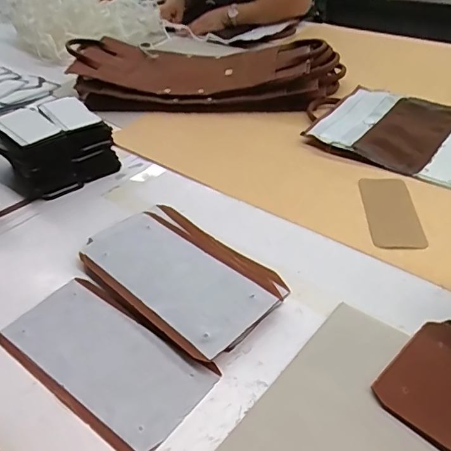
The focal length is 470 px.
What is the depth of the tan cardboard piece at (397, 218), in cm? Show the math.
Endpoints: (382, 178), (402, 249)
Physical size ≈ 10.9 cm
Size in pixels = √((402 - 382)² + (249 - 178)²) = 74 px
Depth = focal length × physical size / size in pixels = 470 × 10.9 / 74 = 69.2 cm
